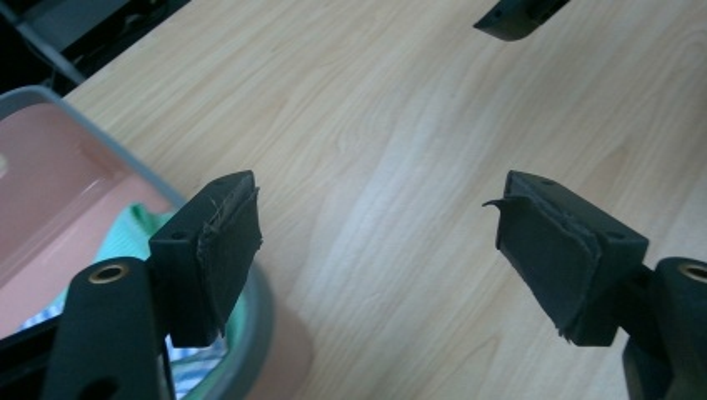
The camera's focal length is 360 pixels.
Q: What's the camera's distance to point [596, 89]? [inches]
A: 9.7 inches
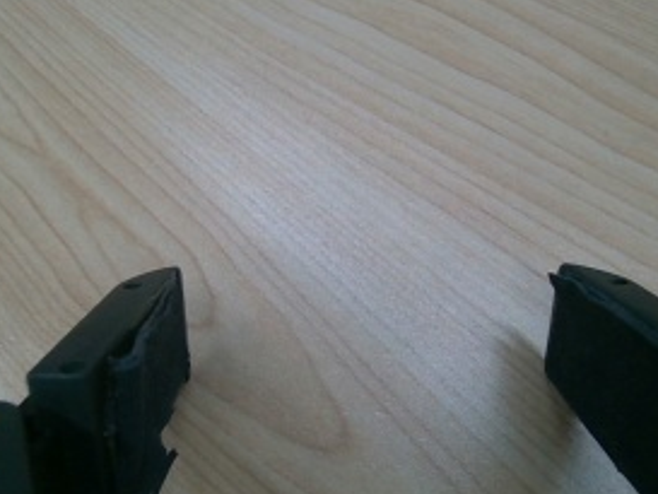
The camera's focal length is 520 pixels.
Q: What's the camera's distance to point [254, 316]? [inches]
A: 4.4 inches
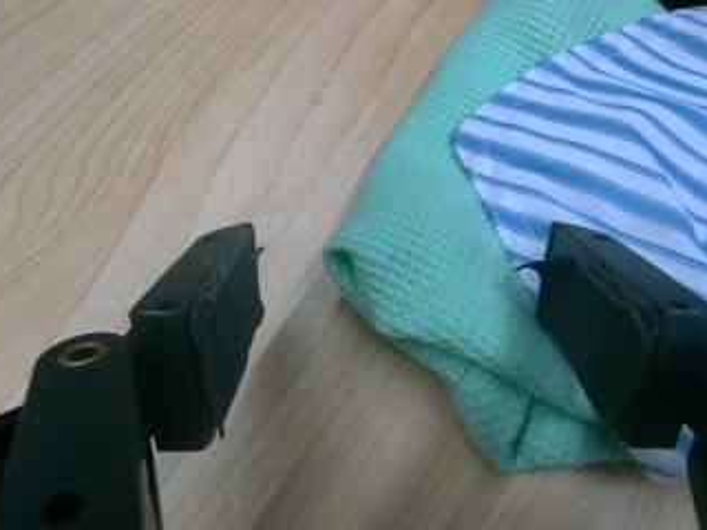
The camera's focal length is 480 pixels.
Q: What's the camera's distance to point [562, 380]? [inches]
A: 3.5 inches
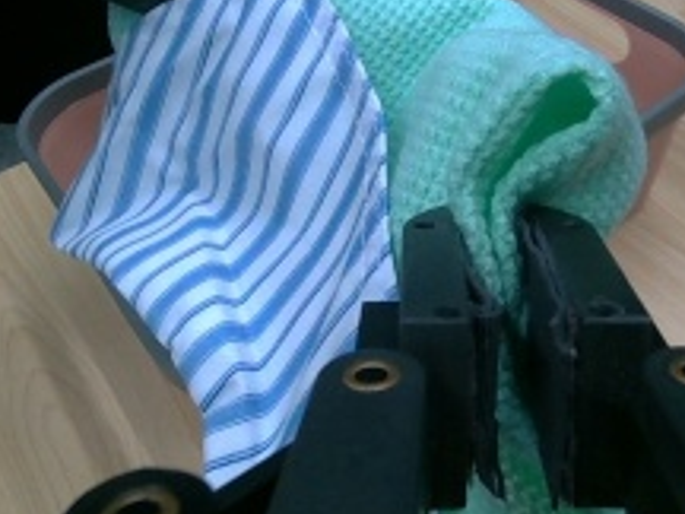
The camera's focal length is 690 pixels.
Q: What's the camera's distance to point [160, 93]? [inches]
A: 6.3 inches
